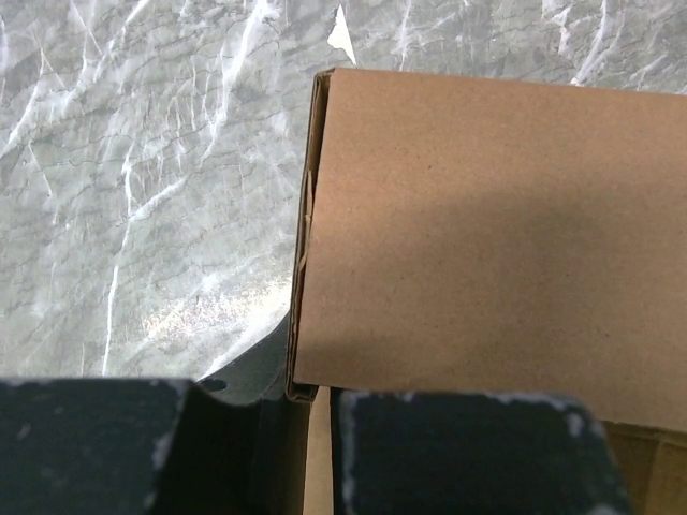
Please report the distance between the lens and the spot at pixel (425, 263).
~73 mm

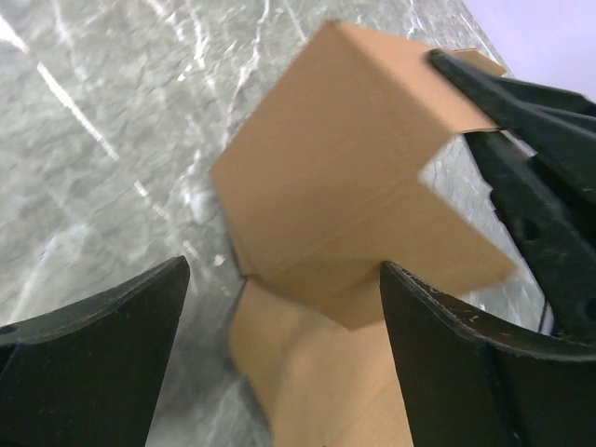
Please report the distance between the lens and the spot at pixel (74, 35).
~203 mm

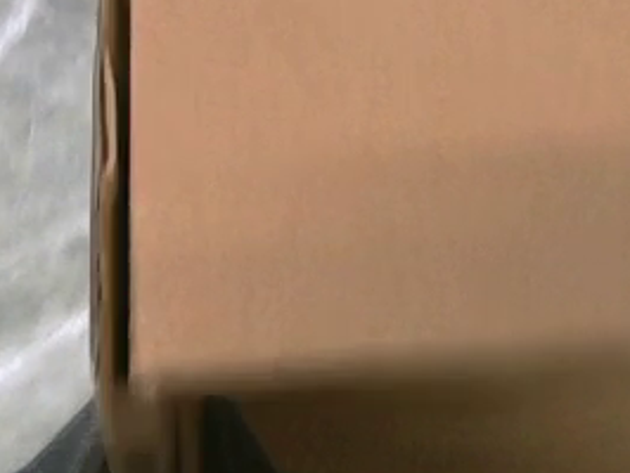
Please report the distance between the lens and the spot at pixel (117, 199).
~87 mm

